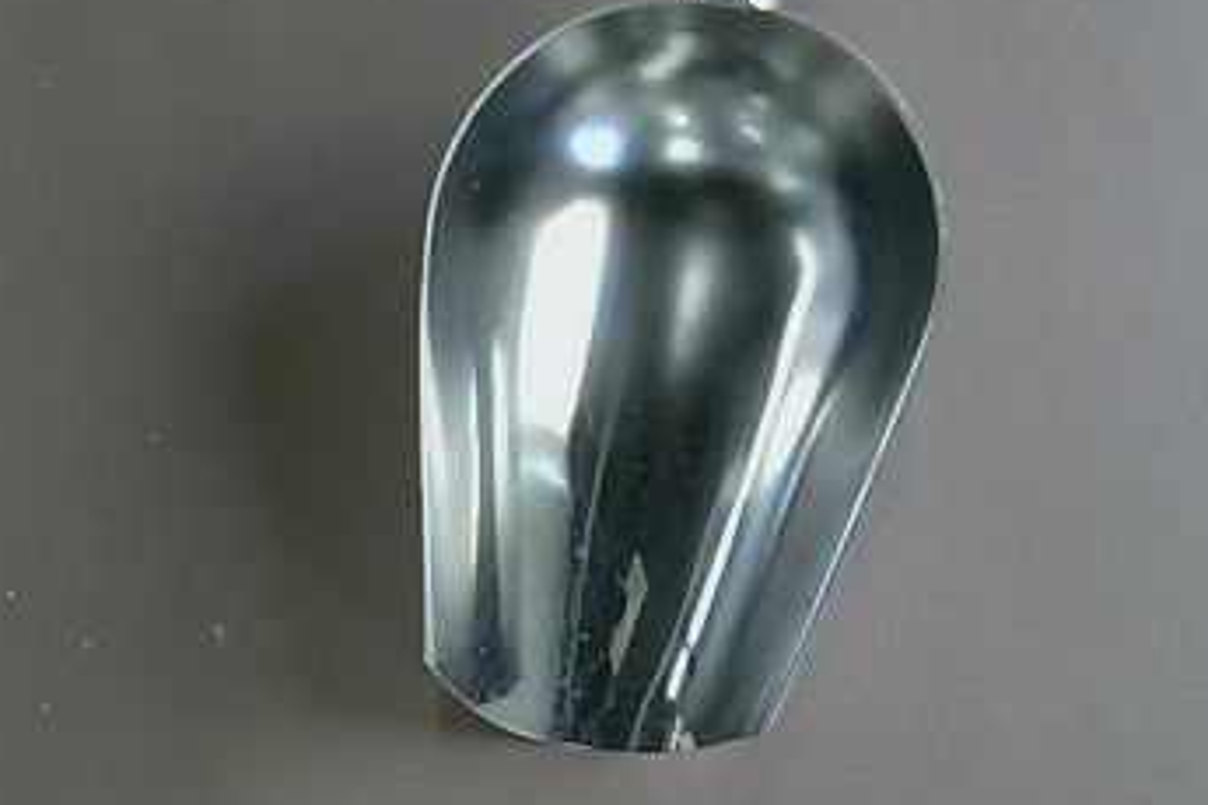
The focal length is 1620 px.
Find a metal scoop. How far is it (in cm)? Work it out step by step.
Pixel: (681, 218)
Edges: (435, 198), (935, 217)
Apparent size = √((935 - 435)² + (217 - 198)²) = 500 px
True size ≈ 9.2 cm
Distance = focal length · true size / apparent size = 1620 · 9.2 / 500 = 29.8 cm
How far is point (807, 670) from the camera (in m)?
0.335
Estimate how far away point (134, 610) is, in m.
0.332
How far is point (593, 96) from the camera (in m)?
0.303
